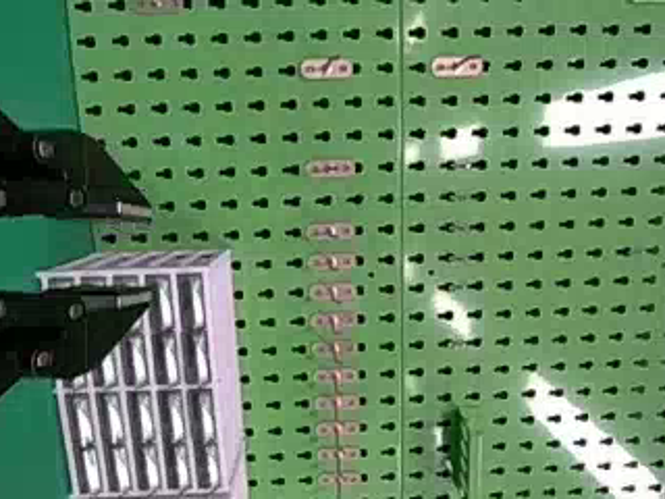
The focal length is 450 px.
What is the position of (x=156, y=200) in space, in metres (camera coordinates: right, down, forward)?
(-0.277, -0.077, 0.704)

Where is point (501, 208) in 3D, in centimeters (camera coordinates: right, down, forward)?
(27.3, -6.6, 72.5)

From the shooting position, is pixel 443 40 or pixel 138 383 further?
pixel 443 40

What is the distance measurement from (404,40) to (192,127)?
349 mm

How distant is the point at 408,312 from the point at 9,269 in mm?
562

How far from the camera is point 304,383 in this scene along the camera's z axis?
0.765 metres

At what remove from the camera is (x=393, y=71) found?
68.4cm

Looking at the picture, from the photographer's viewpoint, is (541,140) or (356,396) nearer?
(541,140)

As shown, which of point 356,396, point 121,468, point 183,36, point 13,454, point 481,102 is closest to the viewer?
point 13,454

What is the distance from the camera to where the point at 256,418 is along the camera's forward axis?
77.3 centimetres

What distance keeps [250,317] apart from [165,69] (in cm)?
40.6

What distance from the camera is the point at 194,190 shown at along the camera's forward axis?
70.4 centimetres

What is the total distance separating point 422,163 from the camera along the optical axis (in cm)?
74.0

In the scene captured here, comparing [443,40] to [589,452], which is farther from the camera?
[589,452]

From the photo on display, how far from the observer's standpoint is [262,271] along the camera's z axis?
2.388 ft

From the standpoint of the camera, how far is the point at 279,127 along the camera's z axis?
69.3cm

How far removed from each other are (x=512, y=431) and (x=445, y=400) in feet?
0.429

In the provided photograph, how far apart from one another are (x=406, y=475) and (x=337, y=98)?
65.8cm

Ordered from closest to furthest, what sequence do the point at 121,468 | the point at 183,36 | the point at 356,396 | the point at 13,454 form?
the point at 13,454
the point at 121,468
the point at 183,36
the point at 356,396

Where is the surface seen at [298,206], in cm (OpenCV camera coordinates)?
(-5.4, -6.8, 71.3)

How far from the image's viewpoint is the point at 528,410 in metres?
0.787

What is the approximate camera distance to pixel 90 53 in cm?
66.5

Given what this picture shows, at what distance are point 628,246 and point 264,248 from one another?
1.971 feet
